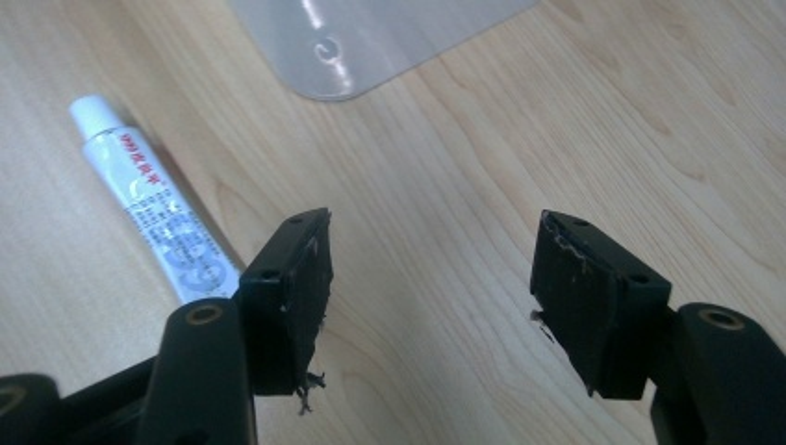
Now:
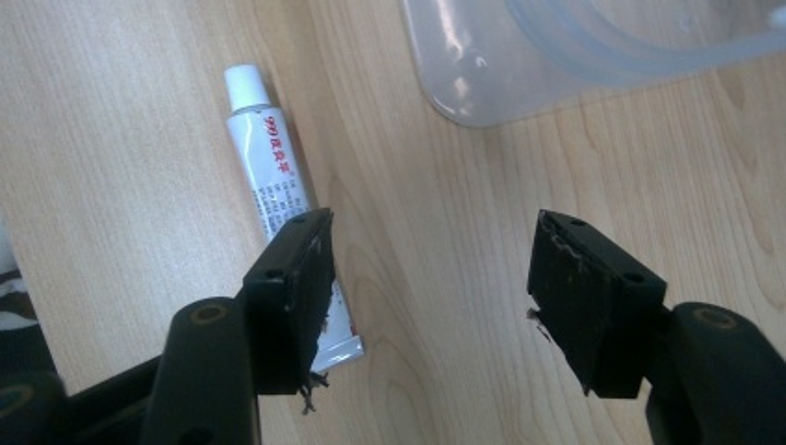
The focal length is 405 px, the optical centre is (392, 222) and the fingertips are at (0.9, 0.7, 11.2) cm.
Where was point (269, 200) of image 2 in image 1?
[145, 213]
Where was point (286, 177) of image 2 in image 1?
[158, 187]
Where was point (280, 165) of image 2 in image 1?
[149, 178]
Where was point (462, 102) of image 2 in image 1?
[326, 82]
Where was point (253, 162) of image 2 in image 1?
[117, 180]
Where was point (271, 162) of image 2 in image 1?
[137, 176]
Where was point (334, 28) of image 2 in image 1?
[180, 52]
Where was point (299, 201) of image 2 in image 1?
[179, 207]
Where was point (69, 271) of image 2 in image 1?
out of view
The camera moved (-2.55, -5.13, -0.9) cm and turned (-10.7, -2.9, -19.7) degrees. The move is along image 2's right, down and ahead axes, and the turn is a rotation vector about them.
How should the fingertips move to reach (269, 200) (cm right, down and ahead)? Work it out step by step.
Same point in image 1: (145, 213)
Lens distortion: small
Without the rotation = (145, 213) rotated by (10.7, 2.9, 19.7) degrees = (193, 58)
Parallax in y = 58 − 200 = -142 px
Pixels from centre = 58 − 222 = -164 px
Depth = (focal length × move down − pixels from centre × move ahead) / parallax = (405 × (-5.13) − (-164) × (-0.9)) / (-142) = (-2077.65 − 147.6) / (-142) = -2225.25 / (-142) = 15.7 cm
Right of the camera = (x − centre x) × depth / focal length = (269 − 392) × 15.7 / 405 = -4.8 cm
Down from the camera = (y − centre y) × depth / focal length = (200 − 222) × 15.7 / 405 = -0.9 cm
From the fingertips = (right, down, depth) − fingertips = (-4.8, -0.9, 15.7) − (0.9, 0.7, 11.2) = (-5.7, -1.6, 4.5) cm
Between the fingers? no
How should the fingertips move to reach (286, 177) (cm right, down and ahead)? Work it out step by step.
Same point in image 1: (158, 187)
Lens distortion: small
Without the rotation = (158, 187) rotated by (10.7, 2.9, 19.7) degrees = (212, 35)
Parallax in y = 35 − 177 = -142 px
Pixels from centre = 35 − 222 = -187 px
Depth = (focal length × move down − pixels from centre × move ahead) / parallax = (405 × (-5.13) − (-187) × (-0.9)) / (-142) = (-2077.65 − 168.3) / (-142) = -2245.95 / (-142) = 15.8 cm
Right of the camera = (x − centre x) × depth / focal length = (286 − 392) × 15.8 / 405 = -4.1 cm
Down from the camera = (y − centre y) × depth / focal length = (177 − 222) × 15.8 / 405 = -1.8 cm
From the fingertips = (right, down, depth) − fingertips = (-4.1, -1.8, 15.8) − (0.9, 0.7, 11.2) = (-5.0, -2.5, 4.6) cm
Between the fingers? no
